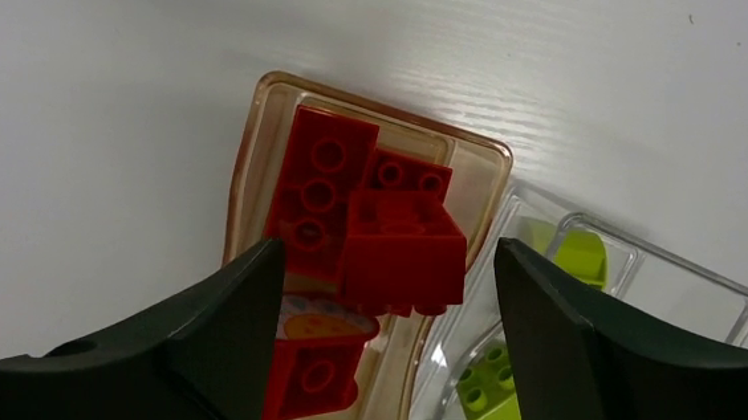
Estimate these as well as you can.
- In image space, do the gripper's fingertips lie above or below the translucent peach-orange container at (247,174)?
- Below.
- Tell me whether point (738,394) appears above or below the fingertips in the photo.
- Below.
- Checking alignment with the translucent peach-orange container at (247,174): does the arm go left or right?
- Left.
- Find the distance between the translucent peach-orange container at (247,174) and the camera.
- 21.8cm.
